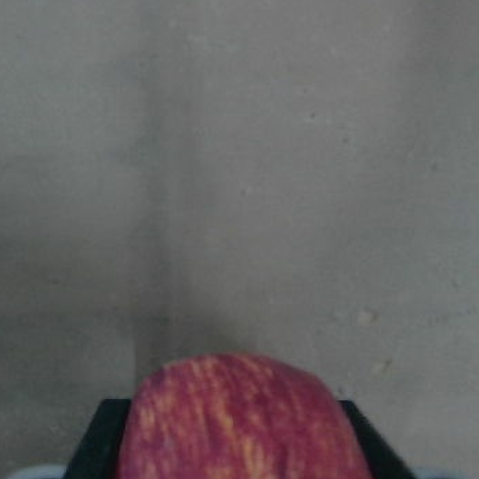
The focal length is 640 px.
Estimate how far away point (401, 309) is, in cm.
14.5
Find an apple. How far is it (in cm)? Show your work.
Location: (240, 461)
Opposite edges: (119, 456), (362, 456)
Apparent size = 362 - 119 = 243 px
Real size ~ 4.5 cm
Distance from the camera = focal length * real size / apparent size = 640 * 4.5 / 243 = 11.9 cm
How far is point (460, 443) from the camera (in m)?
0.152
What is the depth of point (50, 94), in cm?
13.5
